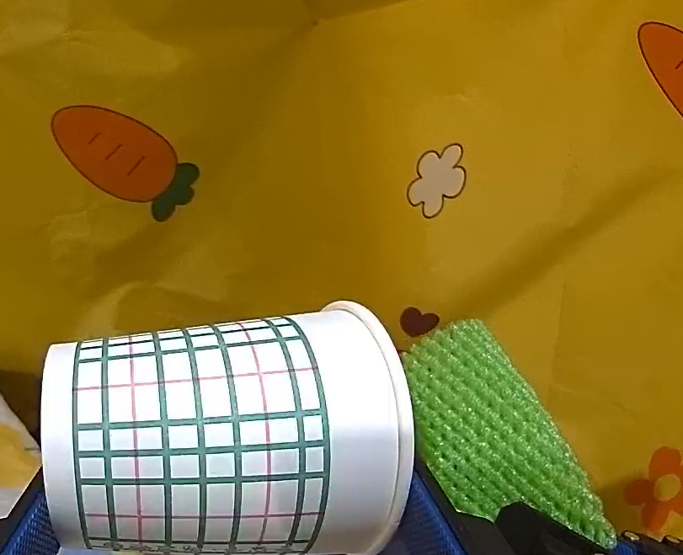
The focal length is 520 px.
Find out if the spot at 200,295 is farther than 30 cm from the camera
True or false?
true
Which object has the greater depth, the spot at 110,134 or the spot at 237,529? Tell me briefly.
The spot at 110,134 is farther.
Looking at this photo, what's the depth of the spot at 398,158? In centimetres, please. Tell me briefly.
The depth is 48.4 cm.
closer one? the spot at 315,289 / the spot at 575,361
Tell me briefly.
The spot at 575,361 is in front.
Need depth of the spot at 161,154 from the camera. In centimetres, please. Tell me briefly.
It's 46.8 cm away.
